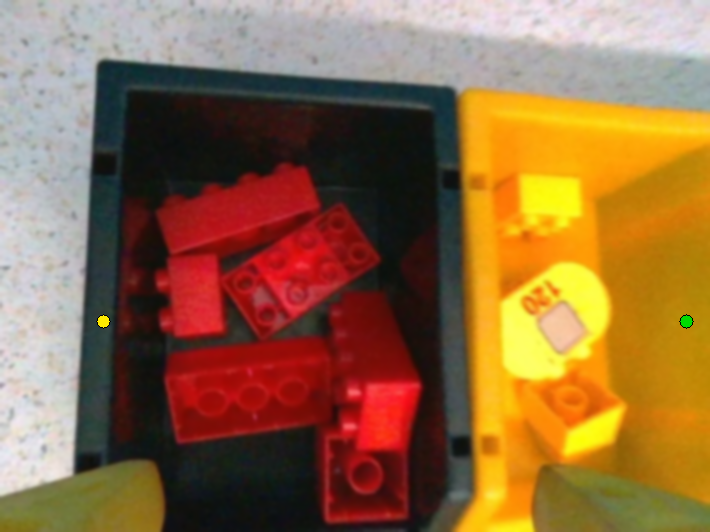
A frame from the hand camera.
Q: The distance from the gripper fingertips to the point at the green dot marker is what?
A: Around 19.1 centimetres, I'd say.
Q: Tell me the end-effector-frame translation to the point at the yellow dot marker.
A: 7.2 centimetres to the left, 0.3 centimetres up and 6.0 centimetres forward to reach the point at the yellow dot marker.
